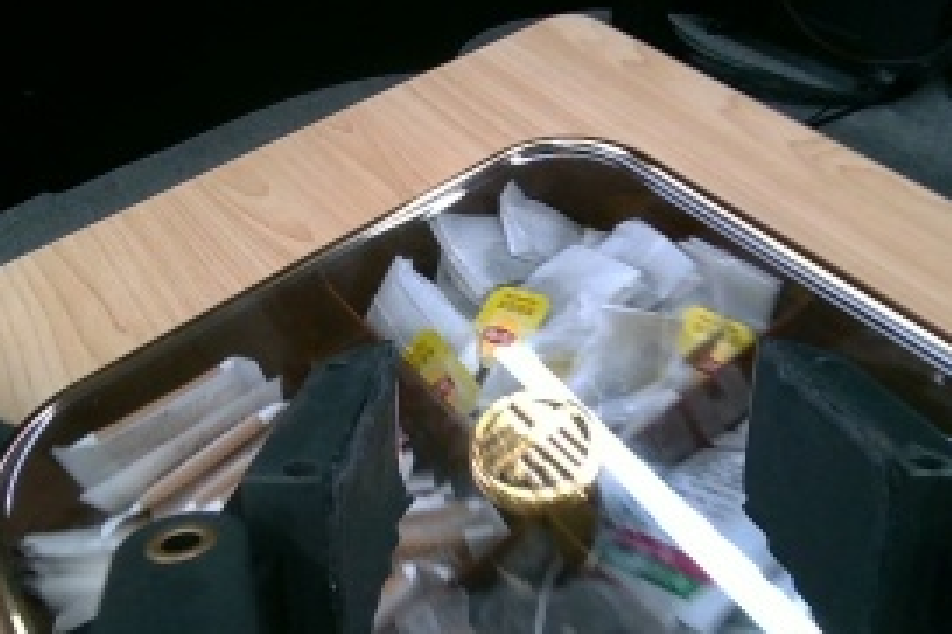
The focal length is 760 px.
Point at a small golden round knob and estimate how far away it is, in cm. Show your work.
Pixel: (537, 443)
Opposite edges: (470, 455), (593, 455)
Size in the image = 593 − 470 = 123 px
True size ≈ 3.0 cm
Distance = focal length × true size ÷ size in the image = 760 × 3.0 ÷ 123 = 18.5 cm
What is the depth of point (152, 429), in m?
0.242
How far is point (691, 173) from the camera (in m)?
0.387
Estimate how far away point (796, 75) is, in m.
1.532
